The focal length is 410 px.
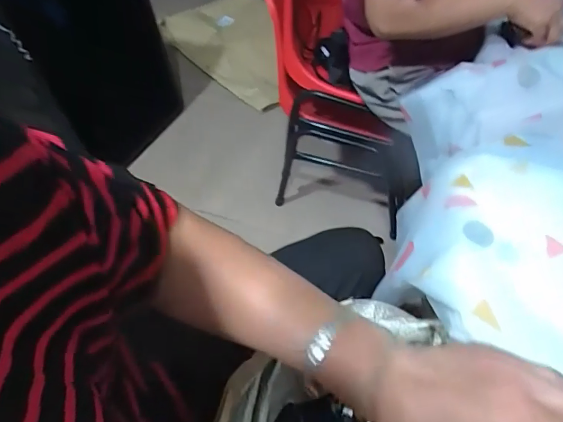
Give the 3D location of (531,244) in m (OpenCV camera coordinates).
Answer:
(0.244, 0.033, 0.375)

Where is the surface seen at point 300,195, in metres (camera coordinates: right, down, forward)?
(0.063, -0.049, 1.231)

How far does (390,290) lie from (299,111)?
0.604 m

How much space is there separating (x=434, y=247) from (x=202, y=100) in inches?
48.63

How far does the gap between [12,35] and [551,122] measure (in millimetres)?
996

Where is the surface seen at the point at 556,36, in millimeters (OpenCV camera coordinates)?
(436, -278, 587)

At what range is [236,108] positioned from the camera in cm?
144.8

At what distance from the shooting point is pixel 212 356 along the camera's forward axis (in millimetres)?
439

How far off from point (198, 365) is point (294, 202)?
0.845 metres

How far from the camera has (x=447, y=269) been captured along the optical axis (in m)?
0.394

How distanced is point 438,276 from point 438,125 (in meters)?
0.247

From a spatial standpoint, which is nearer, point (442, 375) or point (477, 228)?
point (442, 375)

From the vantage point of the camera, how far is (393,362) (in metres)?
0.262

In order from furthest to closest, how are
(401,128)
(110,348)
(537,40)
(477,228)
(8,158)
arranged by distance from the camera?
(401,128)
(537,40)
(477,228)
(110,348)
(8,158)

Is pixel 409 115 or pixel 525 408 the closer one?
pixel 525 408

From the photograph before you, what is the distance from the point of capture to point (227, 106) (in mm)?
1459

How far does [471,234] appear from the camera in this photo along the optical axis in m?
0.404

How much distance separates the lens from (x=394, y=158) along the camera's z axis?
0.947 m

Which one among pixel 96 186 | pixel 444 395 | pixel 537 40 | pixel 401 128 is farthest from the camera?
pixel 401 128

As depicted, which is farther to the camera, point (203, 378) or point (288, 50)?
point (288, 50)

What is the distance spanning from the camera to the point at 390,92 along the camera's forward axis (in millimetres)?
742

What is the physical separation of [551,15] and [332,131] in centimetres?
48.9

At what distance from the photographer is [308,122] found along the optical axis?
943 mm
